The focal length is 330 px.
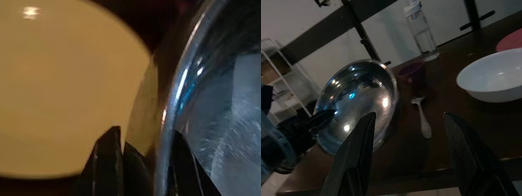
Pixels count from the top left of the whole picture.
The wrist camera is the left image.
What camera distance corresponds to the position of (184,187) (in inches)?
2.92

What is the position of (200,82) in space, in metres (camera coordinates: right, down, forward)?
(0.028, -0.006, 0.134)

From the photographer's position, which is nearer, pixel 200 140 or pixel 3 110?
pixel 200 140

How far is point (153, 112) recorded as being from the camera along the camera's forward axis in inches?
3.26

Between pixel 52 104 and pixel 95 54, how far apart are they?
0.072m

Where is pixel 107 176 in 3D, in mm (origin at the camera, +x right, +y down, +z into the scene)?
(-5, 18, 74)

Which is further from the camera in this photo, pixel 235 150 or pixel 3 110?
pixel 3 110

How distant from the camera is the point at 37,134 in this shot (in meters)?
0.235

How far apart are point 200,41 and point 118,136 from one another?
0.033 m

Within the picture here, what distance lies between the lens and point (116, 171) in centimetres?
7.6

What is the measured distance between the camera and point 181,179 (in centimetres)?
7.6

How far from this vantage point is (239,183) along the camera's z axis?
14.5cm

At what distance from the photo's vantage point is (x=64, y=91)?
272mm

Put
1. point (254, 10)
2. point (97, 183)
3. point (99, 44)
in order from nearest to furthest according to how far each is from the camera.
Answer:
point (97, 183) < point (254, 10) < point (99, 44)

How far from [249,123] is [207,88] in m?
0.028

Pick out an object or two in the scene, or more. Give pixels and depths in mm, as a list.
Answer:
- pale yellow plate (9, 73): 264 mm

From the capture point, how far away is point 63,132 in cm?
24.3

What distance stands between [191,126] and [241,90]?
0.031 m
